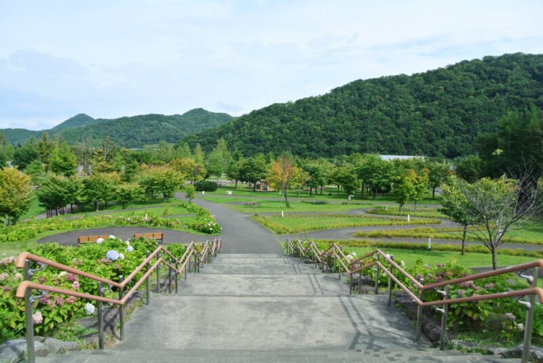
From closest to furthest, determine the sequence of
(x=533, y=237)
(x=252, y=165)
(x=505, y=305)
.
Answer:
(x=505, y=305) → (x=533, y=237) → (x=252, y=165)

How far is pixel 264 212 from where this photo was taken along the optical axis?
1416 inches

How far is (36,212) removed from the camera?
136ft

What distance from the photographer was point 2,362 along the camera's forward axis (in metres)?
2.99

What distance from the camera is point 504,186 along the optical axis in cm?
1948

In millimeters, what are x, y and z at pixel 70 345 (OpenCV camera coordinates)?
(-2266, 1850, 3922)

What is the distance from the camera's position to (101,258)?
779 cm

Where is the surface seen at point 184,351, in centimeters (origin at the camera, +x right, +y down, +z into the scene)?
(-104, 204, 419)

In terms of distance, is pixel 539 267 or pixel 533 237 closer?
pixel 539 267

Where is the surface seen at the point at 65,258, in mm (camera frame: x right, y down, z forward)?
(-3905, 1454, 6602)

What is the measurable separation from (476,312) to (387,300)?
5.94 ft

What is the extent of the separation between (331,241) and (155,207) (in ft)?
73.6

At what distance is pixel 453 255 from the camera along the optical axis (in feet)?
67.4

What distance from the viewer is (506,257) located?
20.0 m

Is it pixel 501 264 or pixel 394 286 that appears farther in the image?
pixel 501 264

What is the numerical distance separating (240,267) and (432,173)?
47.0 m

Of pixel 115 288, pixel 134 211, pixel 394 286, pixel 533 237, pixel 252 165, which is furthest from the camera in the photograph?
pixel 252 165

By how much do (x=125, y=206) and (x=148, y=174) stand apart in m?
6.08

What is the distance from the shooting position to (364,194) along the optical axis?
60156mm

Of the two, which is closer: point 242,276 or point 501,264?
point 242,276

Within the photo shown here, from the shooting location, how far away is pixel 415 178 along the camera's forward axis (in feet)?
139

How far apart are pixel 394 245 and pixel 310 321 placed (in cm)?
1827

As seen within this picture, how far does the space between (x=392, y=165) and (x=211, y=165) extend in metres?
34.1
